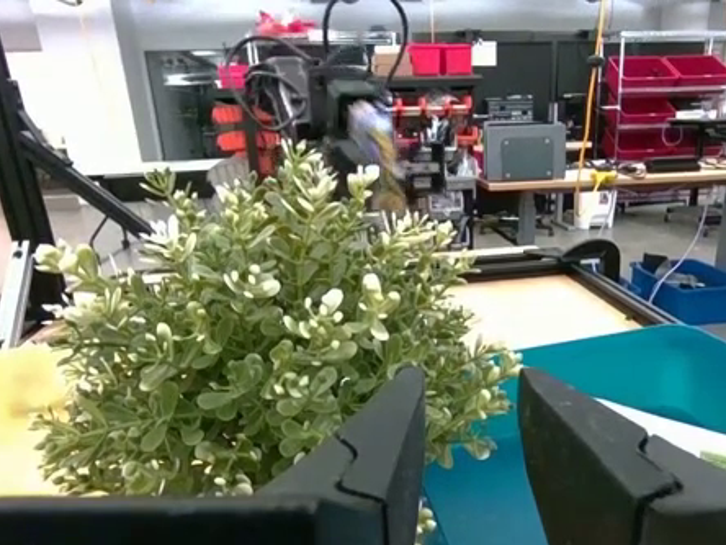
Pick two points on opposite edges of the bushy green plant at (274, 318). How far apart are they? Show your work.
Actual size ≈ 13.4 cm
Edges: (60, 348), (448, 294)
Apparent size = √((448 − 60)² + (348 − 294)²) = 392 px
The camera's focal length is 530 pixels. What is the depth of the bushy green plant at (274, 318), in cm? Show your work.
Depth = focal length × actual size / apparent size = 530 × 13.4 / 392 = 18.1 cm
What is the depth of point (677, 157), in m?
2.526
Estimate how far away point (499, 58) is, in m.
3.616
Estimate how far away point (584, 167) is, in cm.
228.4
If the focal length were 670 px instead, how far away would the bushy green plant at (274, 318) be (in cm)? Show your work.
Depth = focal length × actual size / apparent size = 670 × 13.4 / 392 = 22.9 cm
